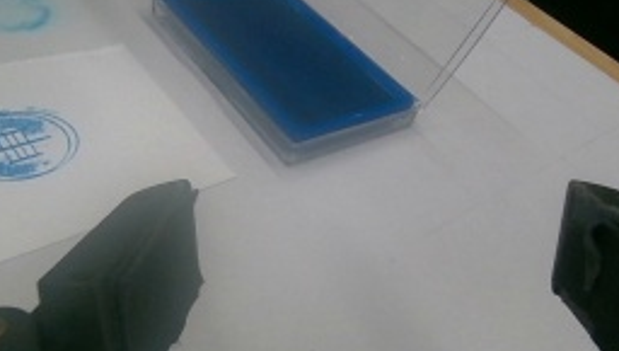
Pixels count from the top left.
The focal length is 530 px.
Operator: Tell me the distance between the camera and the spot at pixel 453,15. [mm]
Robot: around 276 mm
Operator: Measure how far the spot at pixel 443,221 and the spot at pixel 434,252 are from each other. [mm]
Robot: around 22 mm
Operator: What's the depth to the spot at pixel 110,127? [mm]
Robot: around 235 mm
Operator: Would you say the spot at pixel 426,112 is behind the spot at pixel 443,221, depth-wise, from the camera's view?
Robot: yes
